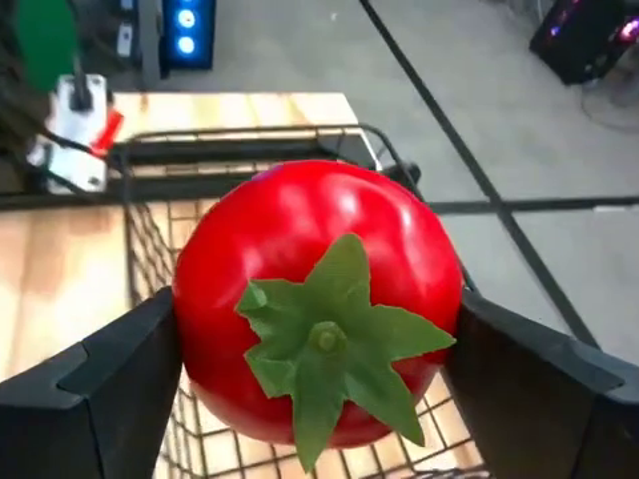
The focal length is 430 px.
Point <256, 365> sits 8.2 centimetres from the camera.
The camera depth at point <306, 24> is 254.1 centimetres.
In the depth comparison of point <140, 378> and point <466, 245>, the closer one is point <140, 378>.
Seen from the camera, of point <131, 359> and point <113, 226> the further one is point <113, 226>.
The estimated distance from point <113, 226> to point <131, 359> is 37.6 centimetres.
